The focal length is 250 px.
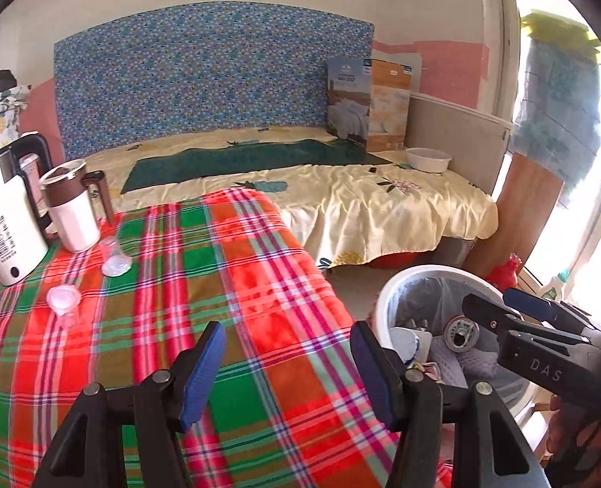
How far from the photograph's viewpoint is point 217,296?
25.9cm

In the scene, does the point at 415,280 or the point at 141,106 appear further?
the point at 141,106

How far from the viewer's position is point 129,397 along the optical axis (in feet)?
0.189

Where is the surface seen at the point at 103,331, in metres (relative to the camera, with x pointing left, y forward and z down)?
(0.208, 0.196, 0.089)

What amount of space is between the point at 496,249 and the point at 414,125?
2.637 feet

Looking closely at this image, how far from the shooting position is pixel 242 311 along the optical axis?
0.806ft

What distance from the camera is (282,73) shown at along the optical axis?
4.044 feet

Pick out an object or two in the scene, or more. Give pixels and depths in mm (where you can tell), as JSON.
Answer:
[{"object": "white kettle", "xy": [1, 223]}, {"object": "plaid table", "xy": [169, 301], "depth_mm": 245}, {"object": "bin", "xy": [396, 297], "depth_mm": 310}, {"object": "yellow sheet", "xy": [375, 210], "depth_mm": 686}]

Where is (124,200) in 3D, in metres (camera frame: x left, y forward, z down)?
(0.509, 0.603, -0.134)

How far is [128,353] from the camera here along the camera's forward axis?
18.4 cm

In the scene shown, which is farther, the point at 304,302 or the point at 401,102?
the point at 401,102

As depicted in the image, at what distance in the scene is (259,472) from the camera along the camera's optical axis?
0.121m

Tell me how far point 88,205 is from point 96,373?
0.264 metres

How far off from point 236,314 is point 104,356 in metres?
0.148

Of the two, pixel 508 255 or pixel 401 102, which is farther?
pixel 401 102

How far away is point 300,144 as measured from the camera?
3.963 ft

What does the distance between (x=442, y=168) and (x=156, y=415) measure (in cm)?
128.2

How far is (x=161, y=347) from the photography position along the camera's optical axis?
19.8cm
